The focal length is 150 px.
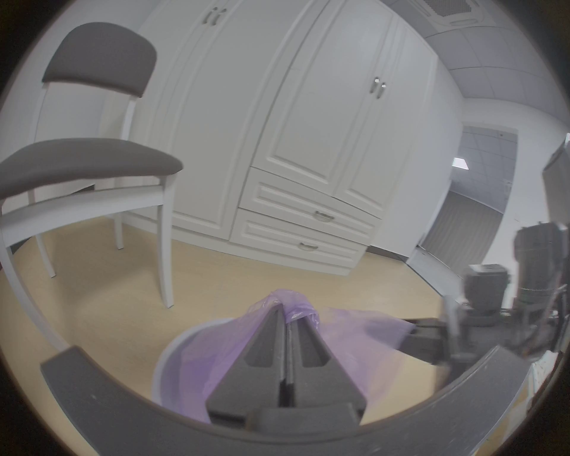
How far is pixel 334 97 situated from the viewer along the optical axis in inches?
19.93

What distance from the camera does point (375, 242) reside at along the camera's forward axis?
5.399ft

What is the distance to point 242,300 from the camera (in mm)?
539

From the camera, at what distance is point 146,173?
7.28 inches

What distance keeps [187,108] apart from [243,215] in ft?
1.663

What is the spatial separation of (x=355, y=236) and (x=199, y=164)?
2.811ft

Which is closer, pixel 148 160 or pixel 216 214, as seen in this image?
pixel 148 160

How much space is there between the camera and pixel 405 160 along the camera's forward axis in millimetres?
685

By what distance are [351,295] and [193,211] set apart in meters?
0.941

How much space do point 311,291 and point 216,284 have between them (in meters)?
0.447

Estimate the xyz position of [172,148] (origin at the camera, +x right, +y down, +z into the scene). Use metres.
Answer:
(-0.450, -0.322, 0.488)

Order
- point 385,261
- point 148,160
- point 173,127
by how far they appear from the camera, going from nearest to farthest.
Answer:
point 148,160 < point 173,127 < point 385,261

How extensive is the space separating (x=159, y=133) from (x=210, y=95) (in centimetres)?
25.4

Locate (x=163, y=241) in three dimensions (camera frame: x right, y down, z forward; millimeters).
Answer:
(-276, 28, 296)

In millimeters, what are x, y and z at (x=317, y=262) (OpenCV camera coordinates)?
(195, 196, 882)

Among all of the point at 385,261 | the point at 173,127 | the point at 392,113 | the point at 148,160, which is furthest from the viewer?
the point at 385,261

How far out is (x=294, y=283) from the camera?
74.9cm

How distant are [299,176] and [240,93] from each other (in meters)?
0.411

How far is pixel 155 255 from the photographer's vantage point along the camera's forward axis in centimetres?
53.3

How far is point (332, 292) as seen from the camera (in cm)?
78.3

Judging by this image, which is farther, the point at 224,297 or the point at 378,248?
the point at 378,248

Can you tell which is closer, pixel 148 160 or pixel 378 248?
pixel 148 160

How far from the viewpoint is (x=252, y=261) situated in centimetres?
77.9
